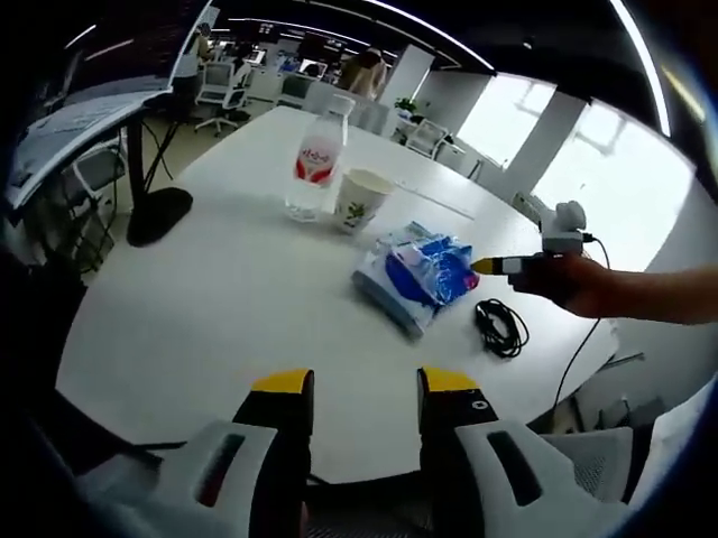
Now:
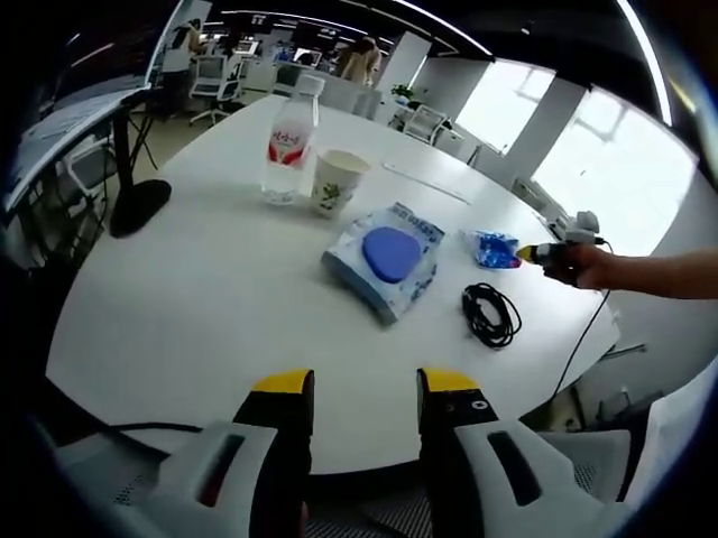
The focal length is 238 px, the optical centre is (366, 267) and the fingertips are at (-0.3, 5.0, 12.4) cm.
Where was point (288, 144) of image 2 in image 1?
[318, 162]
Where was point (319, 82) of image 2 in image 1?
[348, 101]
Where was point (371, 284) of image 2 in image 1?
[399, 301]
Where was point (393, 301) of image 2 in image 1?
[418, 318]
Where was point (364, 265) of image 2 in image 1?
[389, 282]
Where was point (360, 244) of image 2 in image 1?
[384, 263]
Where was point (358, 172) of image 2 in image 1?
[383, 192]
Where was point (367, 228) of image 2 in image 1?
[389, 246]
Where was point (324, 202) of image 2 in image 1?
[349, 220]
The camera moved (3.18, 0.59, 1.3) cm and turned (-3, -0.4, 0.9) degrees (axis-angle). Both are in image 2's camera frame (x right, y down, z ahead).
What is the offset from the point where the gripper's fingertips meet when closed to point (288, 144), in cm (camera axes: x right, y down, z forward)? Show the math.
Match in image 1: (318, 162)
Lens distortion: too large to triangulate
Estimated depth ≈ 23.4 cm
Right of the camera ≈ -8.8 cm
Down from the camera ≈ -14.1 cm
Offset = (right, down, depth) − fingertips = (-8.8, -14.1, 23.4) − (-0.3, 5.0, 12.4) = (-8.5, -19.1, 11.0) cm
If I closed now, would that point be between the fingertips? no
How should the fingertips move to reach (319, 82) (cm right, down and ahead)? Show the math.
Match in image 1: (348, 101)
Lens distortion: too large to triangulate
Estimated depth ≈ 19.8 cm
Right of the camera ≈ -5.1 cm
Down from the camera ≈ -20.3 cm
Offset = (right, down, depth) − fingertips = (-5.1, -20.3, 19.8) − (-0.3, 5.0, 12.4) = (-4.8, -25.3, 7.4) cm
If I closed now, would that point be between the fingertips? no
